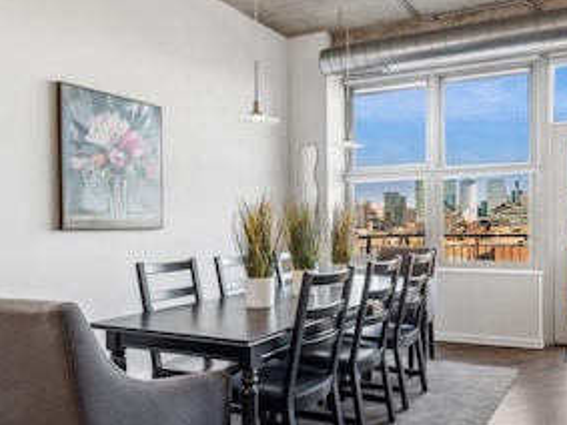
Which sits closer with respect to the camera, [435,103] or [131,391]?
[131,391]

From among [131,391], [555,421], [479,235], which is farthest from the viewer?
[479,235]

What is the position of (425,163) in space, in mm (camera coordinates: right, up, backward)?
(1535, 514, -5403)

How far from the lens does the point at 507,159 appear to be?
4.95 metres

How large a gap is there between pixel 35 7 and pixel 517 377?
4.00m

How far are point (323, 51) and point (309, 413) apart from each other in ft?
11.8

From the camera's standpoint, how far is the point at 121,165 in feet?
13.0

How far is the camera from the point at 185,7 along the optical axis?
4.55 meters

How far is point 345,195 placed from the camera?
5.85 meters

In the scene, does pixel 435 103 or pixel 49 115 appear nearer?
pixel 49 115

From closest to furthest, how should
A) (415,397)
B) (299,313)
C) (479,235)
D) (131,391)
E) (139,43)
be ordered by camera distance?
(131,391) < (299,313) < (415,397) < (139,43) < (479,235)

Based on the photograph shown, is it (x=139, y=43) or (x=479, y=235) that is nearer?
(x=139, y=43)

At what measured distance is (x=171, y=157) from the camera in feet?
14.4

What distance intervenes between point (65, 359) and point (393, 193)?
448cm

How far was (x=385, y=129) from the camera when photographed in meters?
5.74

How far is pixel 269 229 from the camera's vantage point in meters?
2.83

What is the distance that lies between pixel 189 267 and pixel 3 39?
1645mm

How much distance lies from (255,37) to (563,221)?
11.3ft

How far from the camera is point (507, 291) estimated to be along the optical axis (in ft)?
15.2

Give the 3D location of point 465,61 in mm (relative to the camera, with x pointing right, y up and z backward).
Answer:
(1770, 1444, -4854)

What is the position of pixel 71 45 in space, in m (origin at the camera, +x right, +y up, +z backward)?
(-1.28, 1.05, -3.71)

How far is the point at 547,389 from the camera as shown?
332cm

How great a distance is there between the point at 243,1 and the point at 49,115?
2153 millimetres
